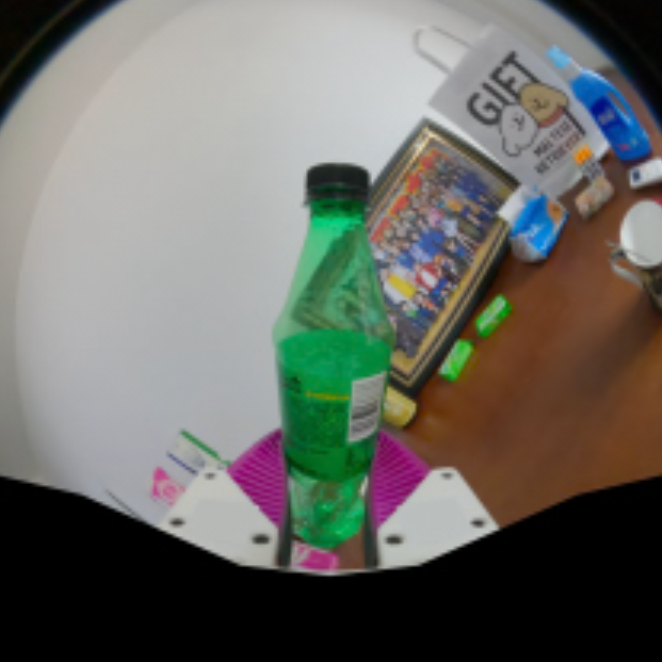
How far back from the lens is the surface at (247, 362)?
708 mm
How far back from the lens is the surface at (449, 311)?
588 mm
How far back from the lens is the surface at (183, 247)?
652 mm
How far back from the lens is the surface at (107, 283)?
667 mm
How far back from the lens is the surface at (235, 199)?
629 mm
How far back from the lens is the surface at (295, 94)?
566 mm
Say the depth of the surface at (235, 286).
671 mm
How far is the surface at (107, 283) away from the surface at (235, 199)?
509 mm
